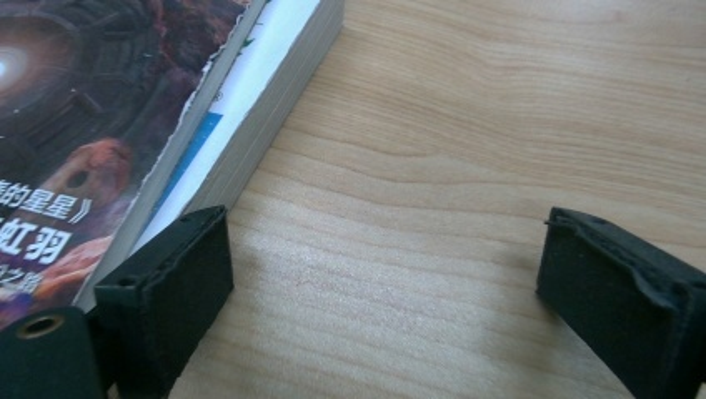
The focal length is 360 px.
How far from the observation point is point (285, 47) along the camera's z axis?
0.364 ft

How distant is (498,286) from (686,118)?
96 mm

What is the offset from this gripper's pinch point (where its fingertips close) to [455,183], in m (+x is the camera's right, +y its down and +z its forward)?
(0.024, -0.011, 0.001)

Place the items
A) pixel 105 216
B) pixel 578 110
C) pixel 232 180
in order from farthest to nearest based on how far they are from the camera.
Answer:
1. pixel 578 110
2. pixel 232 180
3. pixel 105 216

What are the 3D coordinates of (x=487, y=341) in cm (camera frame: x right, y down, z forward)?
(3.5, 3.7, 9.3)

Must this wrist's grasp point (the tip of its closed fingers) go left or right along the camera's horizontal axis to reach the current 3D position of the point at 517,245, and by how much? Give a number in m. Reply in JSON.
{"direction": "right", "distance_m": 0.039}

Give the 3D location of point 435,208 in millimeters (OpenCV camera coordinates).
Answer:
(25, 3, 110)

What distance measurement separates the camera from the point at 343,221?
0.353 ft

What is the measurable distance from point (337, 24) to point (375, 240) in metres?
0.09

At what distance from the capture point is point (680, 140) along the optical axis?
12.1 cm

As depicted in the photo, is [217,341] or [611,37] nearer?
[217,341]

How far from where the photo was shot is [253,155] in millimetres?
112

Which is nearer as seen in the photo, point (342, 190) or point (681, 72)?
point (342, 190)

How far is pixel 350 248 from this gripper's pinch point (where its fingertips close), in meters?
0.01

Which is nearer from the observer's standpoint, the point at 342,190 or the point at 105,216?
the point at 105,216

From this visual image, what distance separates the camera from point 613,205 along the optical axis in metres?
0.11

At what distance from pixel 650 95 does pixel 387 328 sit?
127mm

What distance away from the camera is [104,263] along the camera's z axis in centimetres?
7.7

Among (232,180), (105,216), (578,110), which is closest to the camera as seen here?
(105,216)

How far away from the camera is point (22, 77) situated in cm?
10.3

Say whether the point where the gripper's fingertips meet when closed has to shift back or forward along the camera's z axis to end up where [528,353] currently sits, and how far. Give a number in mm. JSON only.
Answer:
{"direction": "back", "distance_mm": 21}

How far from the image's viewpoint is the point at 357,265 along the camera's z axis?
0.10 m

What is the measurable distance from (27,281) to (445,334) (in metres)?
0.10

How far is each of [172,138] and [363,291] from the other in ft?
0.21

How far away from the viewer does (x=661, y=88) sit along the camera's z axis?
0.431 feet

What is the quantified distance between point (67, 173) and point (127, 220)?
0.85 inches

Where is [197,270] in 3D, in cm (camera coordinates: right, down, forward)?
(-3.0, 1.4, 6.9)
